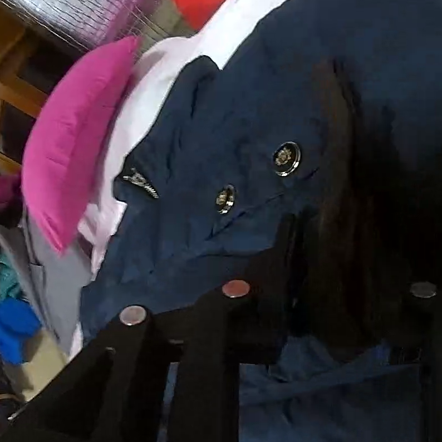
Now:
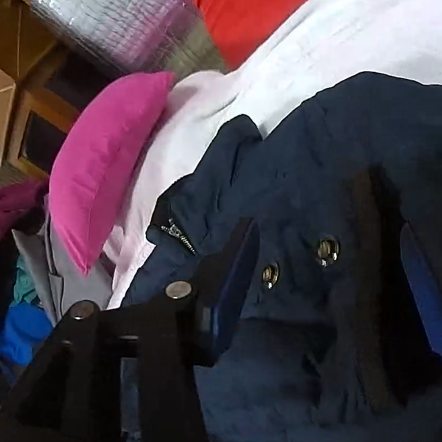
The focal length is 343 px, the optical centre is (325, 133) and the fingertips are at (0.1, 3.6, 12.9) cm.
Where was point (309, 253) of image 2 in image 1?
[267, 165]
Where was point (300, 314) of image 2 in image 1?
[260, 235]
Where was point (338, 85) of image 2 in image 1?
out of view
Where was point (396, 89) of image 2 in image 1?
out of view
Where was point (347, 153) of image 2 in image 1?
[307, 55]
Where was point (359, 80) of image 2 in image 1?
out of view
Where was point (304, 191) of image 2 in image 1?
[262, 105]
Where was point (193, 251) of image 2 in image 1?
[156, 196]
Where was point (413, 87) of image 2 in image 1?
out of view
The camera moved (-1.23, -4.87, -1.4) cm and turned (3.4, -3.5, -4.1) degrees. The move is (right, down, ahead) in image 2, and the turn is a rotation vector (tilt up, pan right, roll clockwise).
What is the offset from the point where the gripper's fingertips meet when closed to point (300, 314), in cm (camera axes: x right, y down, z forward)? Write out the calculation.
Match in image 1: (260, 235)
Lens distortion: too large to triangulate
Depth by eye ≈ 15.8 cm
Right of the camera ≈ -1.3 cm
Down from the camera ≈ 9.2 cm
From the fingertips = (right, down, depth) - fingertips = (-1.3, 9.2, 15.8) - (0.1, 3.6, 12.9) = (-1.4, 5.6, 2.9) cm
Would closing now pinch that exact spot? no
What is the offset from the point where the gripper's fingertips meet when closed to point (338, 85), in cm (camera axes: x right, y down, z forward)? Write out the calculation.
Match in image 1: out of view, so can't triangulate
Depth by eye ≈ 25.4 cm
Right of the camera = (x - centre x) · depth / focal length = (338 - 325) · 25.4 / 343 = 1.0 cm
Down from the camera = (y - centre y) · depth / focal length = (85 - 133) · 25.4 / 343 = -3.6 cm
From the fingertips = (right, down, depth) - fingertips = (1.0, -3.6, 25.4) - (0.1, 3.6, 12.9) = (0.9, -7.2, 12.5) cm
Would closing now pinch that exact spot? no
